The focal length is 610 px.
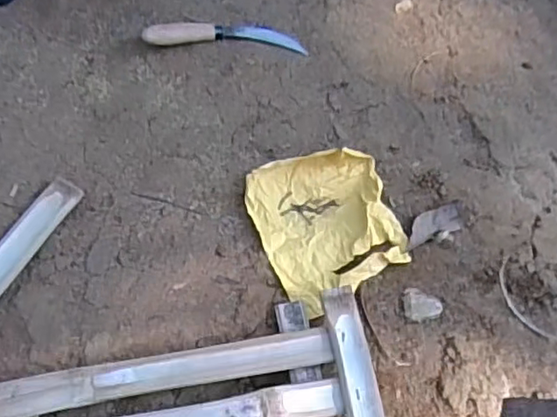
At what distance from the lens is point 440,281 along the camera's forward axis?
0.657 m

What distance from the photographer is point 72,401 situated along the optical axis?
546 millimetres

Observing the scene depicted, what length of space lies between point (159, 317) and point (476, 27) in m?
0.561

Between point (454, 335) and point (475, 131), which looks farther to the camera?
point (475, 131)

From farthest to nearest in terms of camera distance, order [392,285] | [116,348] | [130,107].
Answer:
[130,107] → [392,285] → [116,348]

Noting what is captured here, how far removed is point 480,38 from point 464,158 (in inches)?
7.46

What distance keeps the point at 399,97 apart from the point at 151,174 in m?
0.316

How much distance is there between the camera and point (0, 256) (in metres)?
0.613

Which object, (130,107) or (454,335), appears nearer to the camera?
(454,335)

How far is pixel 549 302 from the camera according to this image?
25.63 inches

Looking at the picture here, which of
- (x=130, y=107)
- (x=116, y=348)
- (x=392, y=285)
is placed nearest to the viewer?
(x=116, y=348)

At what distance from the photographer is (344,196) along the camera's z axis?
0.691m

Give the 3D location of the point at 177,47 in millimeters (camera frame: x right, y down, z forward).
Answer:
(-127, -202, 756)

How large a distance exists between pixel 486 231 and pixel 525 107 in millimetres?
187

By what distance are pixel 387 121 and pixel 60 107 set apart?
1.288 feet

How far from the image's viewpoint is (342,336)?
569 millimetres

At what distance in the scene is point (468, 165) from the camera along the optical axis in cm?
71.8

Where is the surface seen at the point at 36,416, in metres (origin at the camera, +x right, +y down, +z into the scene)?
(-0.222, 0.191, 0.547)

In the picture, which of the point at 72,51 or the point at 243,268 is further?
the point at 72,51

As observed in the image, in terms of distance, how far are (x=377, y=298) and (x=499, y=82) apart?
335 millimetres

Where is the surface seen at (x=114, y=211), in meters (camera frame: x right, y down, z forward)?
(-0.180, 0.003, 0.658)

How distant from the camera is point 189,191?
0.681 metres

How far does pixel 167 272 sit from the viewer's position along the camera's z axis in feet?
2.059
